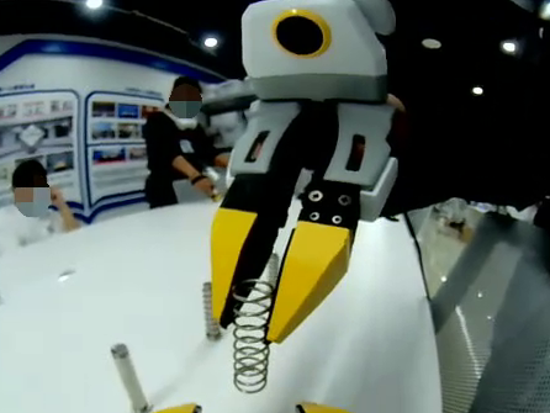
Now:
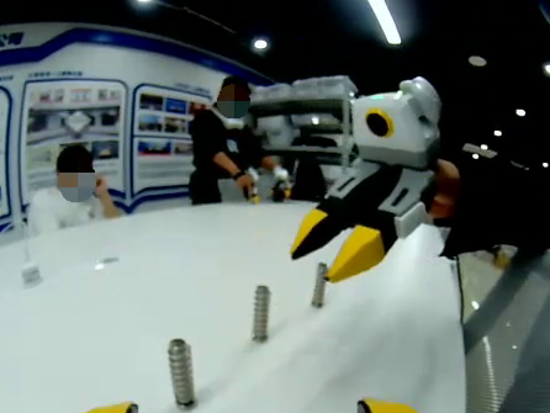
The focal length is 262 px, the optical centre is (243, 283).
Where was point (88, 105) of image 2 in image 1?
[41, 118]
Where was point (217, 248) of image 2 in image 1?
[171, 250]
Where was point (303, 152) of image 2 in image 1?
hidden
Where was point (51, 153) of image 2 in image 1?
[7, 170]
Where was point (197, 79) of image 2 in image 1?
[148, 82]
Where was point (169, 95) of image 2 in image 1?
[121, 100]
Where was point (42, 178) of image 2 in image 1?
[0, 196]
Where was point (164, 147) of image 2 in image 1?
[119, 153]
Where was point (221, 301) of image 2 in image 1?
[174, 303]
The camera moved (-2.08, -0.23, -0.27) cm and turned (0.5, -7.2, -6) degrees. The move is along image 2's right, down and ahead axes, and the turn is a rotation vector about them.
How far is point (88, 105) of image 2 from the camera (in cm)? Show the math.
In image 1: (41, 118)
Lens distortion: too large to triangulate
Depth ≈ 146.0 cm
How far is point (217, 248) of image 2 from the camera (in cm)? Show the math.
In image 1: (171, 250)
Lens distortion: small
Without the rotation = (171, 250) rotated by (-0.5, 7.2, 6) degrees = (209, 248)
Parallax in x = 209 − 217 = -8 px, too small to triangulate
Depth ≈ 56.6 cm
